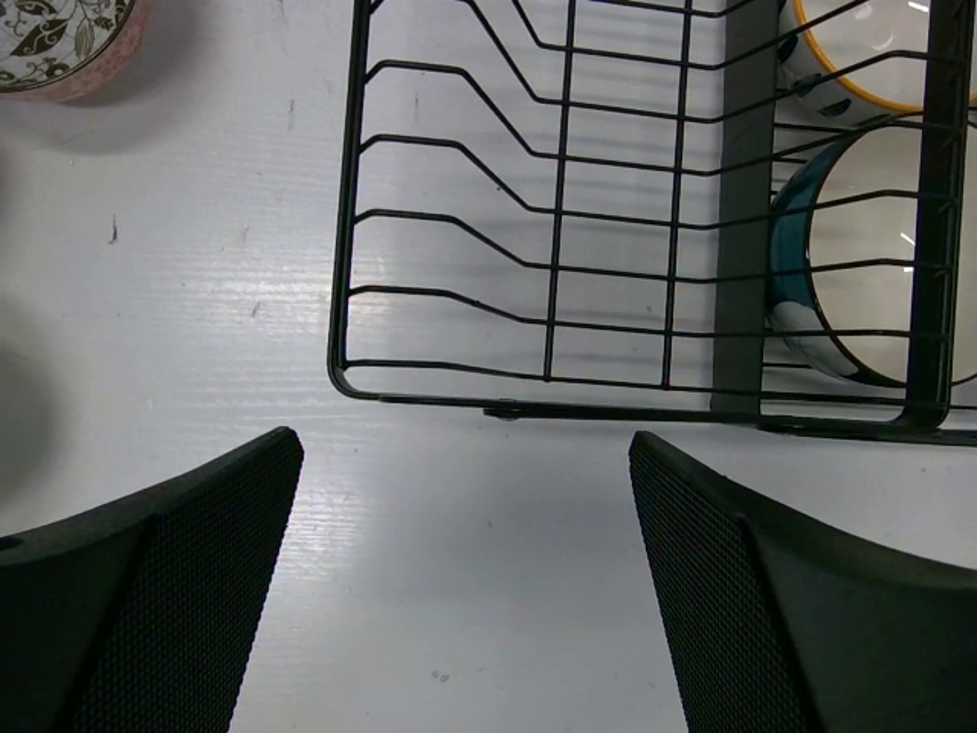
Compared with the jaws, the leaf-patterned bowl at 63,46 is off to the left.
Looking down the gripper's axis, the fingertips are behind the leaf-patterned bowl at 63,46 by 220 mm.
